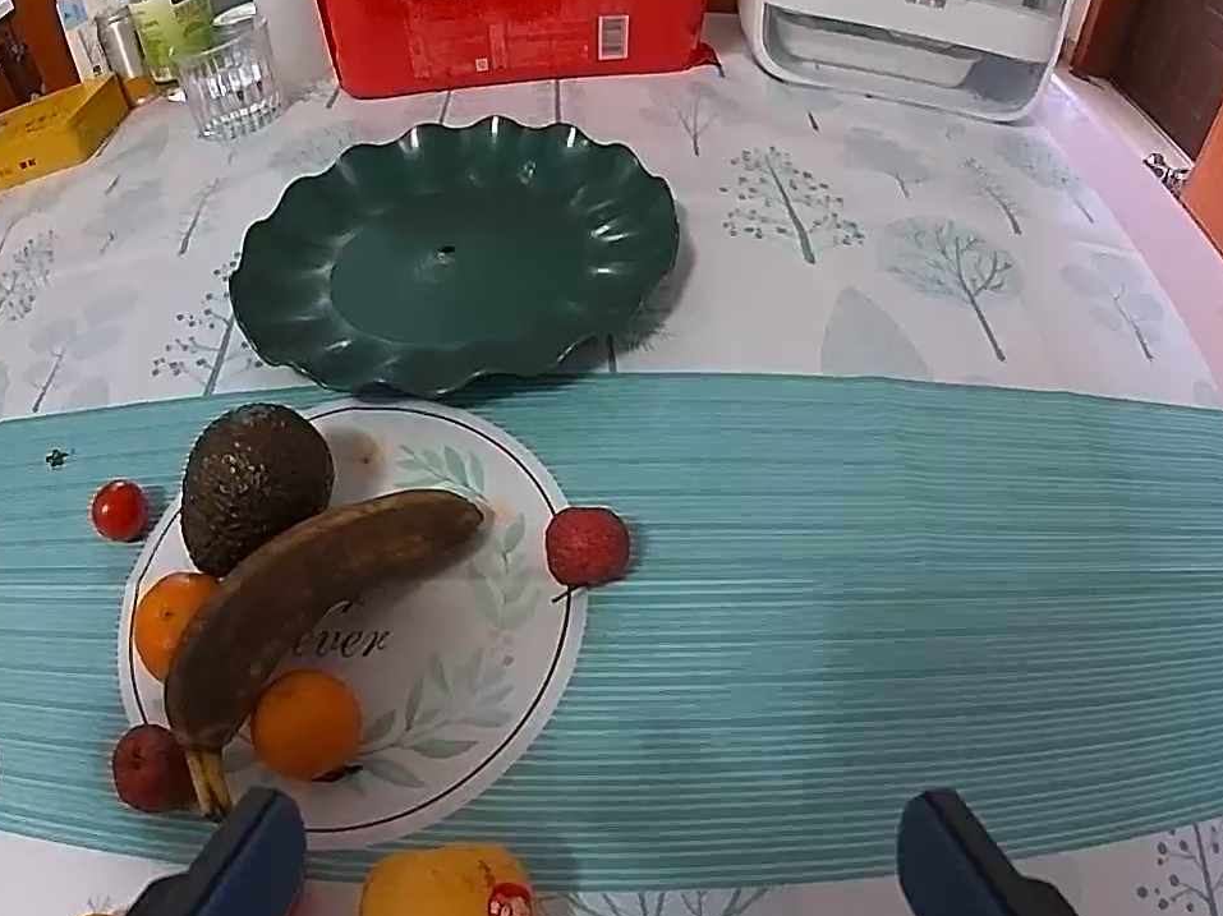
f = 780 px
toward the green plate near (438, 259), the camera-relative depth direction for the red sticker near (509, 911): farther
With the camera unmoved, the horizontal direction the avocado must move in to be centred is right.
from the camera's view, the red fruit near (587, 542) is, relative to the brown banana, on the right.
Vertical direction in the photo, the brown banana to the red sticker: down.
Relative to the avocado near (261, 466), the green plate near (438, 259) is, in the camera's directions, 0.041 m right, 0.130 m up and 0.119 m forward.
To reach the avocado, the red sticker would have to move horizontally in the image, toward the left.
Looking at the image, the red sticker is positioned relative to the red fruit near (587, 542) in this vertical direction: down.
